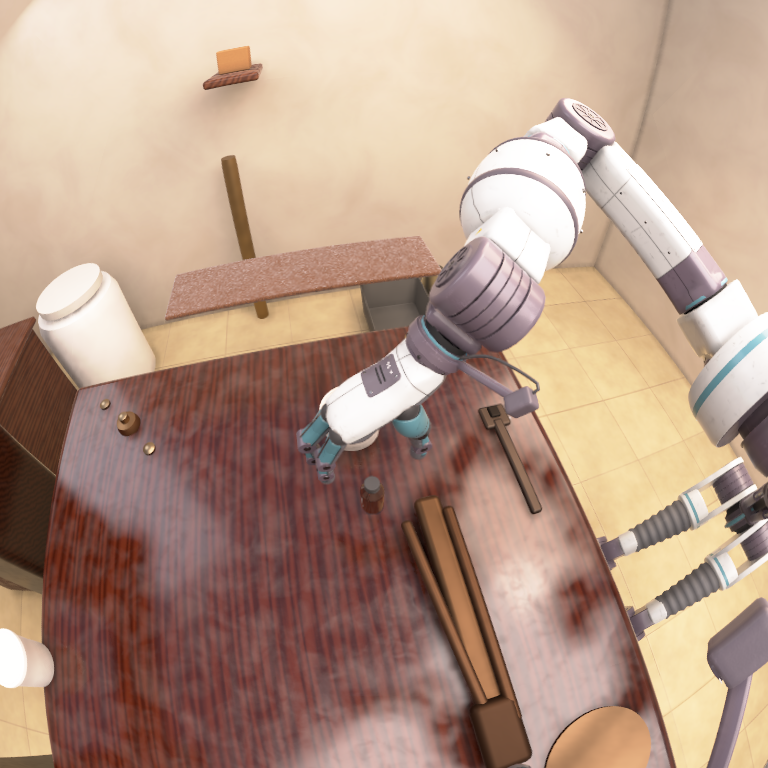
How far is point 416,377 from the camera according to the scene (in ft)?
1.222

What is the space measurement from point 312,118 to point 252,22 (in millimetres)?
530

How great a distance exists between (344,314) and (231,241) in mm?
724

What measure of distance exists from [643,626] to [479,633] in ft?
1.919

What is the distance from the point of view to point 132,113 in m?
1.183

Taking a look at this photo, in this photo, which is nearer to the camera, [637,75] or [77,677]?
[77,677]

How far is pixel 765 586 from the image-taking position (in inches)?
42.65

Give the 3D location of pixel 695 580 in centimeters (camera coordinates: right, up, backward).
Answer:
(74.9, -47.2, -66.6)

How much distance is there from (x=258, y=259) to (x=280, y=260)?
74 mm

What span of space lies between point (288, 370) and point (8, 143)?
1881mm

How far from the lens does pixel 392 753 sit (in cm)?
38.6

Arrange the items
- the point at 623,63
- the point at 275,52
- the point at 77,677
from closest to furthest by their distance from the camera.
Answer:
the point at 77,677
the point at 275,52
the point at 623,63

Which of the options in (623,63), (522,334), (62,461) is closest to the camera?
(522,334)

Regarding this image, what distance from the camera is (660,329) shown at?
2.038 meters

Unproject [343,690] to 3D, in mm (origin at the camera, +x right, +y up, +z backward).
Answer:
(-58, -437, -448)

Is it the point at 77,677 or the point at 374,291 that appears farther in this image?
the point at 374,291

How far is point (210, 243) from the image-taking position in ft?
5.933

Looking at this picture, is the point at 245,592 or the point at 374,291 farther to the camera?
the point at 374,291

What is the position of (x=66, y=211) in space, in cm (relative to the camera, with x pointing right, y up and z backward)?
(-155.9, 84.7, -138.5)

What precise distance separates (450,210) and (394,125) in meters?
0.589

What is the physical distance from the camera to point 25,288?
1573 millimetres

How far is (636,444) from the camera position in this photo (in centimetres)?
161.9

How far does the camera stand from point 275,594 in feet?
1.765
